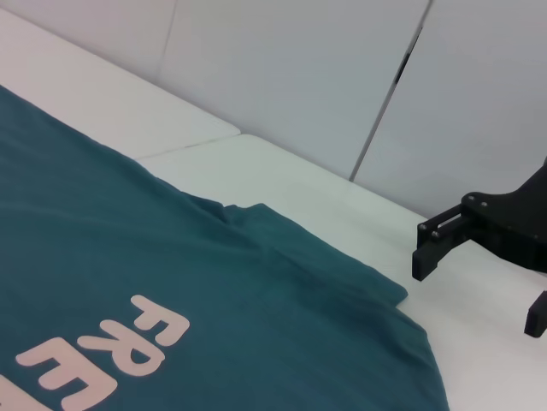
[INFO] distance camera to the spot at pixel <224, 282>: 43.5 centimetres
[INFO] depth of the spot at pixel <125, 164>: 56.4 centimetres
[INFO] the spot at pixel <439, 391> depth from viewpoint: 40.0 centimetres
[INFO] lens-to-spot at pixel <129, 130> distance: 67.8 centimetres
